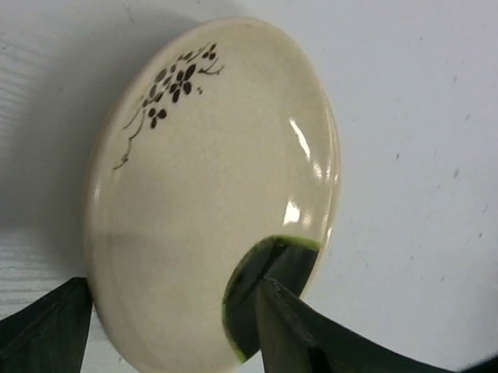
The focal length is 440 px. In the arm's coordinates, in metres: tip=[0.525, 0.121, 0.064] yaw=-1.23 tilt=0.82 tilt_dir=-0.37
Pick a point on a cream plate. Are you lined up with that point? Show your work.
Cream plate: at (214, 176)
Going straight down, the gripper lands at: (130, 261)
Gap right in the image ~ 0.047 m
Gap up in the image ~ 0.028 m
Image right, in the arm's axes = (cos(yaw), sin(yaw)) = (cos(-1.23), sin(-1.23)) = (0.334, -0.942)
Image up, in the arm's axes = (-sin(yaw), cos(yaw)) = (0.942, 0.334)
Move = gap right * image right + gap up * image up = 0.047 * (0.334, -0.942) + 0.028 * (0.942, 0.334) = (0.042, -0.035) m
New position = tip + move = (0.525, 0.121) + (0.042, -0.035) = (0.567, 0.086) m
Length of the move = sqrt(0.042**2 + (-0.035)**2) = 0.055 m
Lined up (within 0.02 m)? 0.055 >= 0.02, so no
